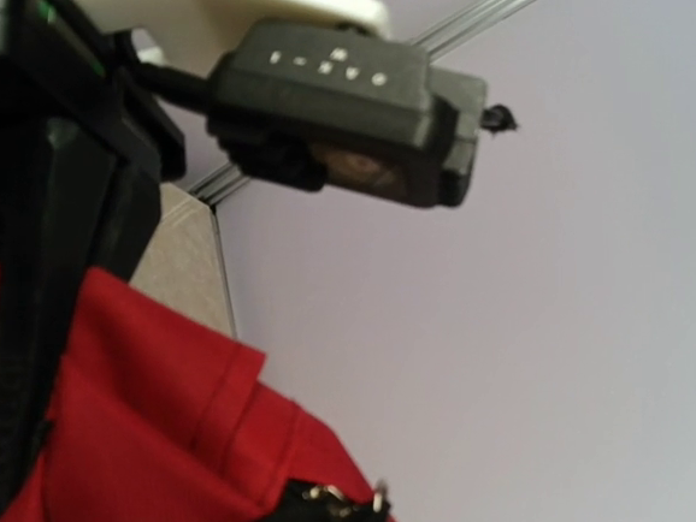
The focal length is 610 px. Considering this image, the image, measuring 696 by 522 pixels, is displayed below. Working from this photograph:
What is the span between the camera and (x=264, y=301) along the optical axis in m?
0.831

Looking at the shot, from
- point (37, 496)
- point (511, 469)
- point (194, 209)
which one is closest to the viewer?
point (37, 496)

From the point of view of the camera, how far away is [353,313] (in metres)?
0.752

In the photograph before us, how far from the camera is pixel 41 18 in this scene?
9.9 centimetres

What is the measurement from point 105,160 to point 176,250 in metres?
0.681

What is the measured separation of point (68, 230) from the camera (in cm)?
11.0

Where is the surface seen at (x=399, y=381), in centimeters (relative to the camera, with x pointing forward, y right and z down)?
(68.9, 5.8, 13.7)

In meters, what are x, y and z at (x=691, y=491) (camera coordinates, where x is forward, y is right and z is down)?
(0.496, 0.314, 0.211)

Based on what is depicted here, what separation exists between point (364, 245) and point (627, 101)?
365 millimetres

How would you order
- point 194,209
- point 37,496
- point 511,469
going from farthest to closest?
point 194,209 → point 511,469 → point 37,496

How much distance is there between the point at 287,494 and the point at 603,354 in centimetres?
54.8

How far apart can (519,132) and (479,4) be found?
21.4cm

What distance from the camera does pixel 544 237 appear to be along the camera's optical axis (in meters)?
0.659

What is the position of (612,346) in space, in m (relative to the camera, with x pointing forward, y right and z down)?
(0.581, 0.264, 0.086)

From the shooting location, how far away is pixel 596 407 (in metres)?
0.569

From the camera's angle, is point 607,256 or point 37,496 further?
point 607,256

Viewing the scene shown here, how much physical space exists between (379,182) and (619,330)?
537mm

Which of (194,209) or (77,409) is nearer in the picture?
(77,409)

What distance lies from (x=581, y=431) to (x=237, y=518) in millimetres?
542

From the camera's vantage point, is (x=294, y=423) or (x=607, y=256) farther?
(x=607, y=256)

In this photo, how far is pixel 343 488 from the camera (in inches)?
4.43

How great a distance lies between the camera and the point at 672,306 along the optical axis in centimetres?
56.4

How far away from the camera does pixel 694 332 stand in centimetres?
54.4
